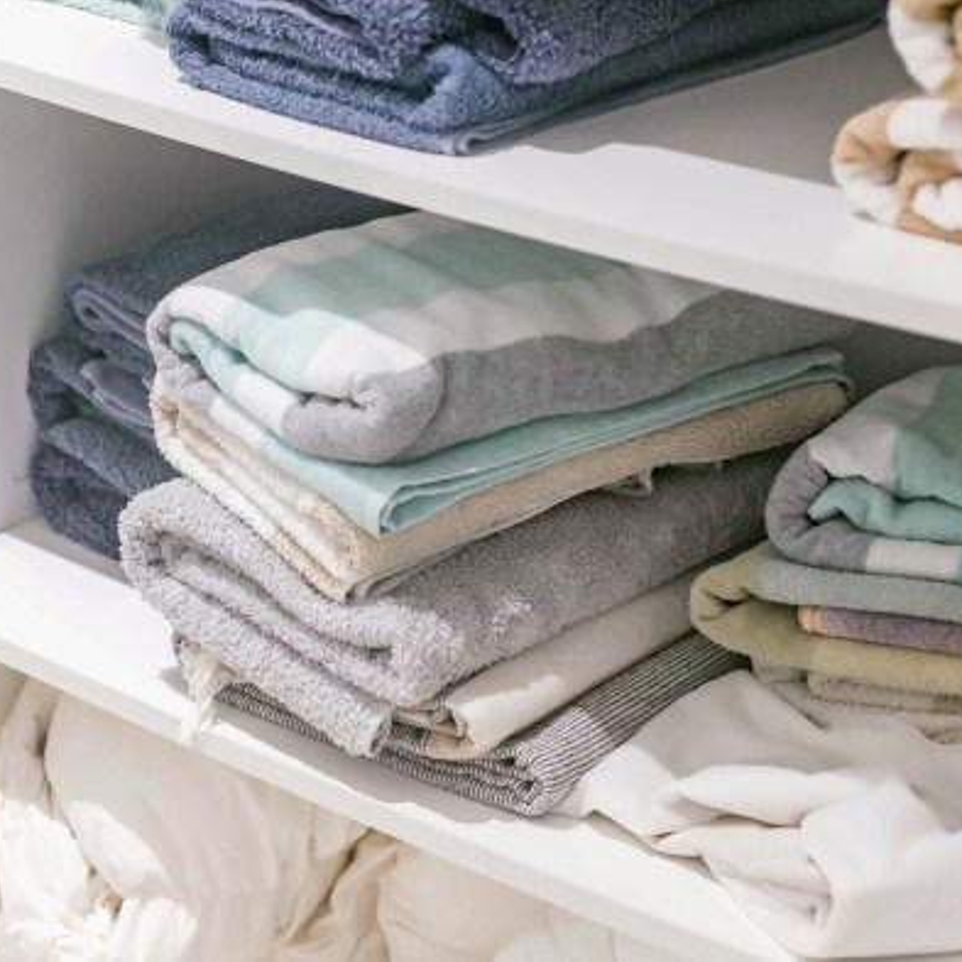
What is the real-world size of the blue folded towel at (512,108) at its longest?
a) 0.55 m
b) 0.33 m
c) 0.20 m
d) 0.92 m
=> b
